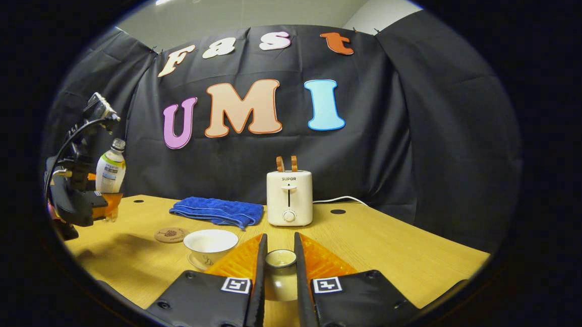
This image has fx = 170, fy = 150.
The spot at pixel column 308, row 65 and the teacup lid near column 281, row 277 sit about 100 centimetres from each other.
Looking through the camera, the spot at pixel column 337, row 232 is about 37 centimetres away.
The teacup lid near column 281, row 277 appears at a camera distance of 9 centimetres.
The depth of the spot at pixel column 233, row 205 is 55 centimetres.
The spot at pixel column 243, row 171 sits 75 centimetres from the camera.
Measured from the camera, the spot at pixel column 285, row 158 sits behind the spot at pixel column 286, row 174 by 32 centimetres.
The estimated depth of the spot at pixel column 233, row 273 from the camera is 7 centimetres.
